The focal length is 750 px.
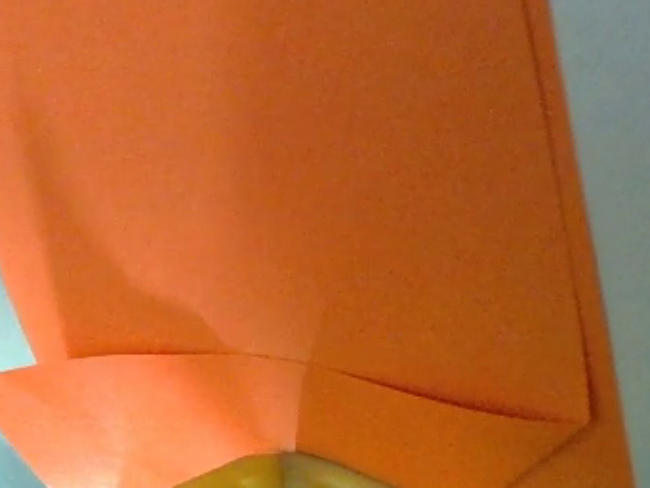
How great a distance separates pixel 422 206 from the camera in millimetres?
64

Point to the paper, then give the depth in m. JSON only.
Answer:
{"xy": [262, 94], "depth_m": 0.071}

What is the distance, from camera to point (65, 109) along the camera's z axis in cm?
9.4

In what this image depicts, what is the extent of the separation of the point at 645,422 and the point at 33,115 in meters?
0.083

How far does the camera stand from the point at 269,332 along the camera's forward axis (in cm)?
8.5

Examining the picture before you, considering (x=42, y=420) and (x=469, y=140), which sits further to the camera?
(x=42, y=420)

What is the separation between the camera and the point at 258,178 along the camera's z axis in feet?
0.250

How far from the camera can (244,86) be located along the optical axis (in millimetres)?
72

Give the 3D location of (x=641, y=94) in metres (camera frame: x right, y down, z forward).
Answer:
(0.020, -0.010, 0.049)

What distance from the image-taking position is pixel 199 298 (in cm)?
9.2

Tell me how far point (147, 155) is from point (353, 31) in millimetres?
35

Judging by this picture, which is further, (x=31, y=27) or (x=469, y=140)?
(x=31, y=27)

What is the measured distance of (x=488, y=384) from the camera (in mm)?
67

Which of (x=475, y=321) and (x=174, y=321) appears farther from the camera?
(x=174, y=321)

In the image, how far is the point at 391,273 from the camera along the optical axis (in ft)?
0.228

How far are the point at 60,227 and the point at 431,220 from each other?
65 mm

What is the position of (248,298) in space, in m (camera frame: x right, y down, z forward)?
(-0.009, 0.006, 0.085)
